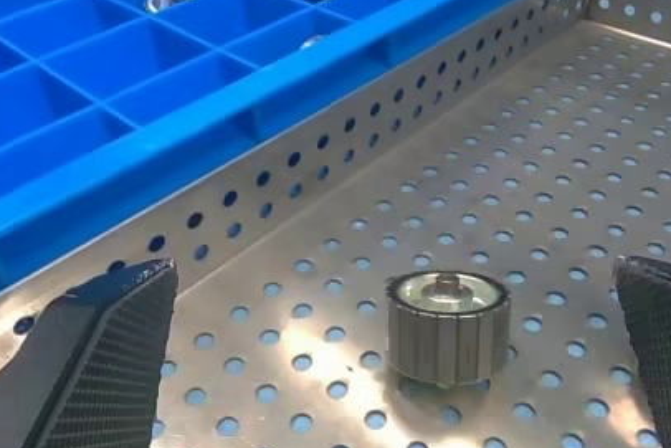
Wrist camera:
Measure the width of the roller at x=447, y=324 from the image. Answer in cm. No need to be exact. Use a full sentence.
Width-wise, the roller at x=447, y=324 comes in at 4 centimeters.

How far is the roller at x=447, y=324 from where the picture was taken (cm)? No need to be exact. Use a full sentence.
In camera coordinates, the roller at x=447, y=324 has a depth of 19 centimeters.

